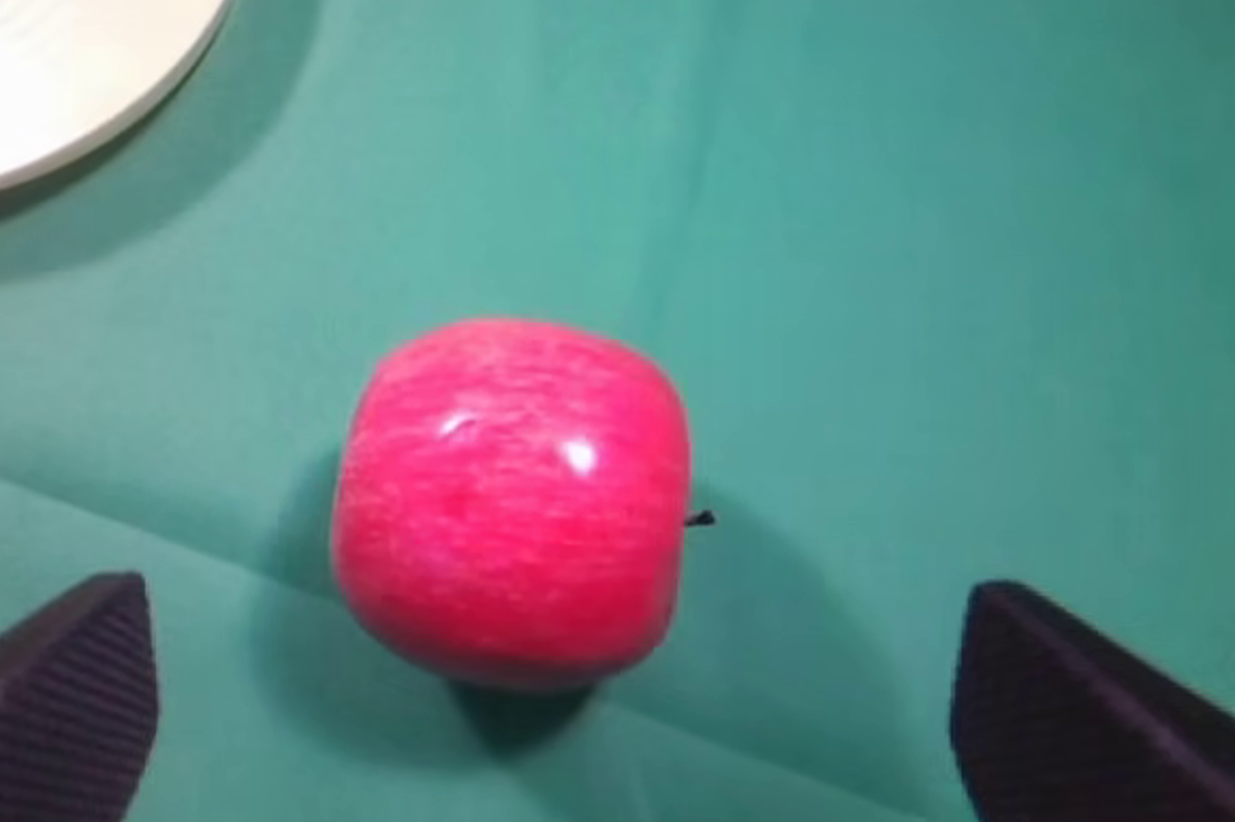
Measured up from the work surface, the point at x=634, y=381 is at 6.9 cm.
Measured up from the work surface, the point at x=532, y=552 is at 7.5 cm.
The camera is 26.2 cm above the work surface.
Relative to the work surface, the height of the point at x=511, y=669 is 5.8 cm.
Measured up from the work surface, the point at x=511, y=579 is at 7.3 cm.
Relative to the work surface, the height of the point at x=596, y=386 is 7.3 cm.
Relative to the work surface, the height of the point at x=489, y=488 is 7.6 cm.
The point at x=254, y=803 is 0.0 cm above the work surface.
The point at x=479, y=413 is 7.6 cm above the work surface.
